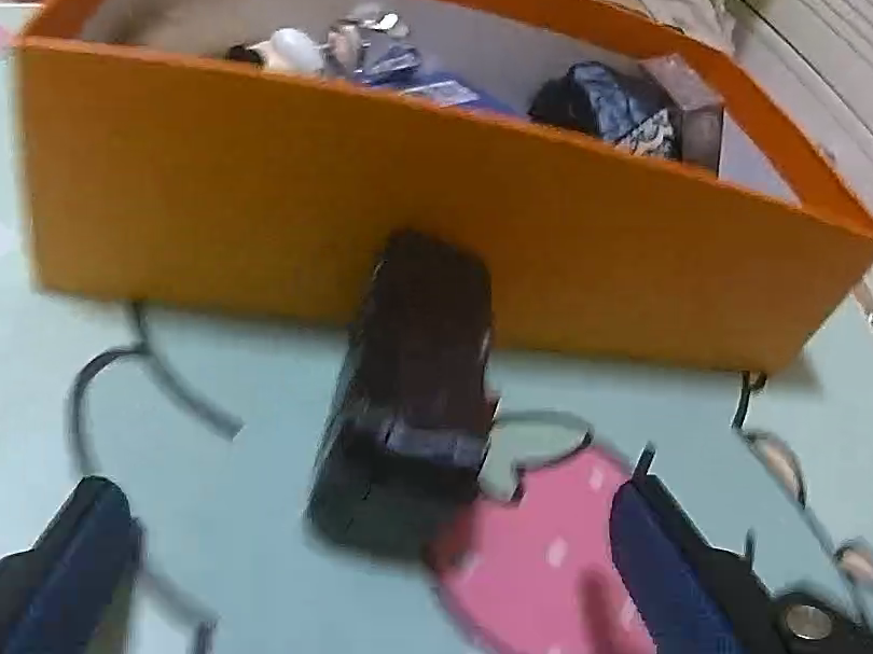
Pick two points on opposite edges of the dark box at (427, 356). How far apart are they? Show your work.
True span ≈ 7.1 cm
Endpoints: (376, 558), (456, 246)
Span in the image = √((456 - 376)² + (558 - 246)²) = 322 px
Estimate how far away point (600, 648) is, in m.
0.132
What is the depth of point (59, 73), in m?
0.117
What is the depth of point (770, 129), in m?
0.212
